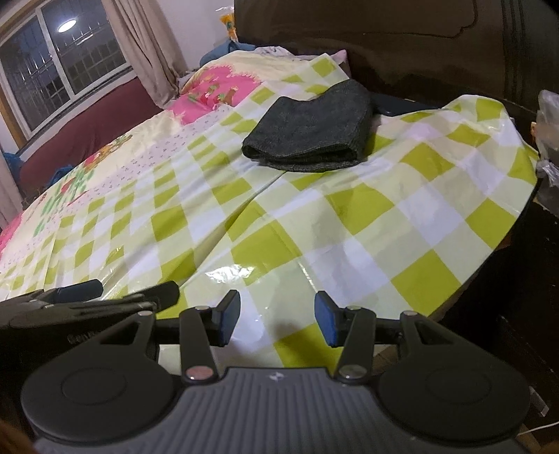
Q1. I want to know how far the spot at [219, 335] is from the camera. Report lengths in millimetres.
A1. 94

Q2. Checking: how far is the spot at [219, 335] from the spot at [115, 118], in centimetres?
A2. 239.2

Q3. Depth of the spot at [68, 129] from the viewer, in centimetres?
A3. 162.5

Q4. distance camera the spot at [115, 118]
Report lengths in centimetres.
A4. 177.3

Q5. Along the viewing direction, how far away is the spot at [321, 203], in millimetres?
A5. 267

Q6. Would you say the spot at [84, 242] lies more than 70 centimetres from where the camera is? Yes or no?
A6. no

